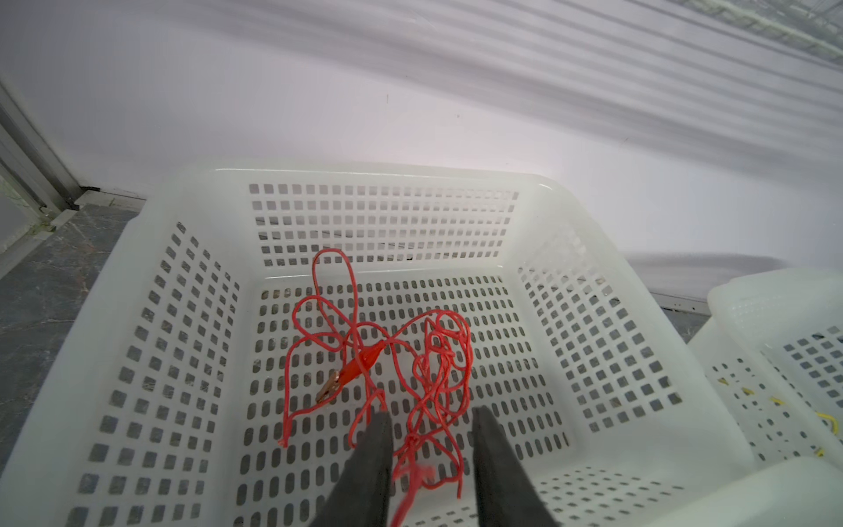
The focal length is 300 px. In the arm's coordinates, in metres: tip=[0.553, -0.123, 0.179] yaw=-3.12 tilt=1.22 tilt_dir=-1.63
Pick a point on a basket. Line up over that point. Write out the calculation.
Basket: at (150, 434)
Spot straight below the gripper: (376, 496)
Error right in the picture: about -0.125 m
Error up in the picture: about 0.017 m
Picture right, in the arm's axes = (cos(yaw), sin(yaw)) = (cos(-3.12), sin(-3.12)) = (-1.000, -0.022)
Picture up, in the arm's axes = (-sin(yaw), cos(yaw)) = (0.022, -1.000)
Move = error right * picture right + error up * picture up = -0.125 * (-1.000, -0.022) + 0.017 * (0.022, -1.000) = (0.125, -0.014) m
Target = tip + move = (0.553, -0.123) + (0.125, -0.014) = (0.678, -0.137) m
Distance to move = sqrt(0.125^2 + (-0.014)^2) = 0.126 m
Lined up already (within 0.02 m)? 0.126 >= 0.02, so no
